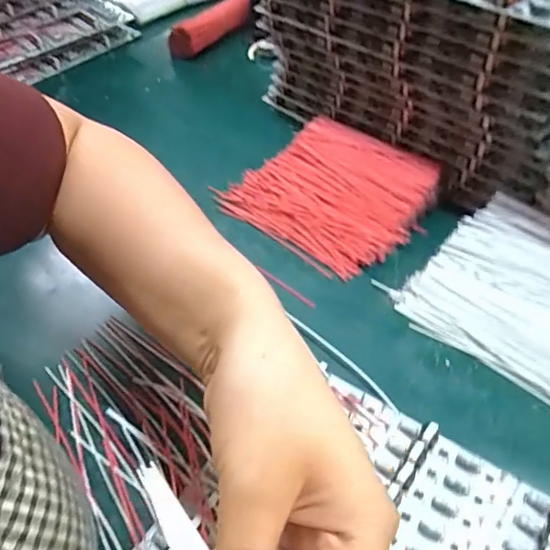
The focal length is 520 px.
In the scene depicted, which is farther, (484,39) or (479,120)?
(479,120)

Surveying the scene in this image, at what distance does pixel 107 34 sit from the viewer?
0.70 meters

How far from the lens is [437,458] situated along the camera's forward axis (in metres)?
0.29

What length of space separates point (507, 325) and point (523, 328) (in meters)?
0.01

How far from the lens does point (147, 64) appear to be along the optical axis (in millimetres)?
709

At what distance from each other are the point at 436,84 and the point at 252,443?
33.7cm

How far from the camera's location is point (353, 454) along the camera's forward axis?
0.545 ft

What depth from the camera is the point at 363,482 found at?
161 millimetres

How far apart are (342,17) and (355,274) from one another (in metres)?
0.21

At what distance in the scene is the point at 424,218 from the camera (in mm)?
433

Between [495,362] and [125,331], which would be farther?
[125,331]

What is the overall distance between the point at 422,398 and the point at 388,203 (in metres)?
0.17

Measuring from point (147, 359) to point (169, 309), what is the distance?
0.452ft

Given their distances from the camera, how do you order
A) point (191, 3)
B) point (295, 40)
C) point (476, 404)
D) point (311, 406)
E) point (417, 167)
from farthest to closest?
point (191, 3) → point (295, 40) → point (417, 167) → point (476, 404) → point (311, 406)

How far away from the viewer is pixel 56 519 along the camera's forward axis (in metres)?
0.17

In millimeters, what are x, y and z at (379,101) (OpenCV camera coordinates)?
(91, -150, 464)

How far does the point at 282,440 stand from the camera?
0.17 meters

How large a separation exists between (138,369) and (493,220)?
28.2 cm

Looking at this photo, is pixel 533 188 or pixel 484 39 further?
pixel 533 188

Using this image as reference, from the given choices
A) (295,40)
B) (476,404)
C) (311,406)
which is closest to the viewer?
(311,406)

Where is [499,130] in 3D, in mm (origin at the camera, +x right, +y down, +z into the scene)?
(165, -104, 388)

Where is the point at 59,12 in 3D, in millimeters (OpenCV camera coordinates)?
(-270, -326, 672)

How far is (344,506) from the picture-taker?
0.16 metres
